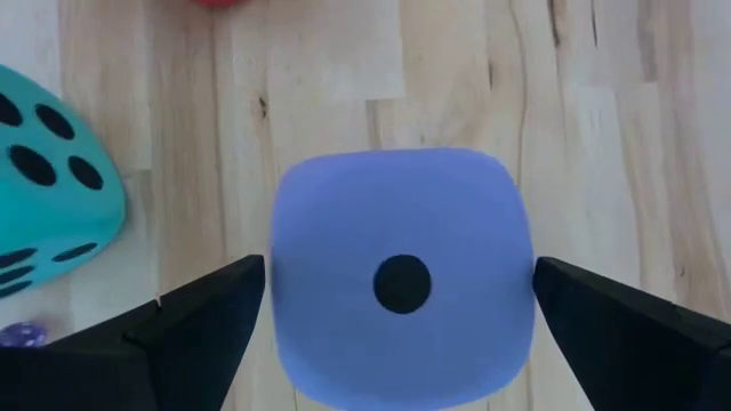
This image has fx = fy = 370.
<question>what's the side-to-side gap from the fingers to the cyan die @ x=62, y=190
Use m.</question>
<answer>The side offset from the fingertips to the cyan die @ x=62, y=190 works out to 0.13 metres to the left.</answer>
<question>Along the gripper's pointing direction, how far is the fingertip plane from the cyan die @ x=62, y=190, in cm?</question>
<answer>Ignoring sideways offset, the cyan die @ x=62, y=190 is ahead of the fingertips along the gripper's axis by 4 centimetres.</answer>
